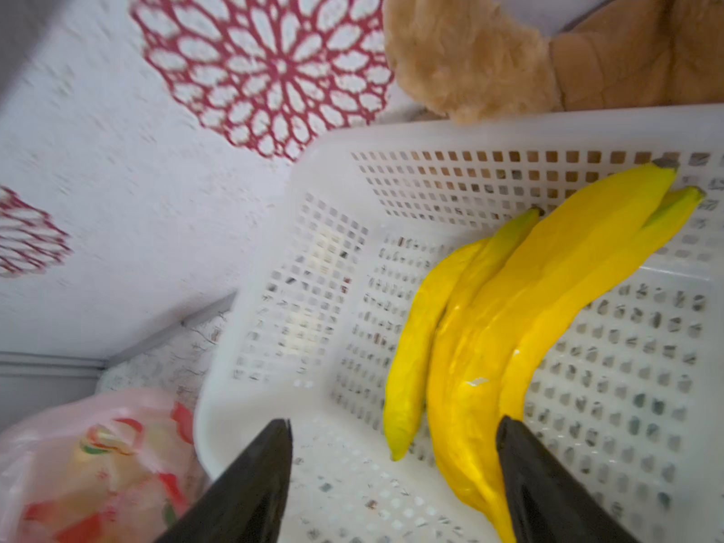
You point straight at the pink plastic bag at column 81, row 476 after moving 34.1 cm left and 24.7 cm down.
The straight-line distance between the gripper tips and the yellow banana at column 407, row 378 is 14.7 cm.
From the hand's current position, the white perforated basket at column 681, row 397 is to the right.
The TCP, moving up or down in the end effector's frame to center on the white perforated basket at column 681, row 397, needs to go 5.9 cm down.
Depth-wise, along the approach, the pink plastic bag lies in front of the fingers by 13.2 cm.
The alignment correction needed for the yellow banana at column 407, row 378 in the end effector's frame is 0.7 cm right and 9.2 cm down.
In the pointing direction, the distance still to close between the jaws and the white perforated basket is 6.9 cm.
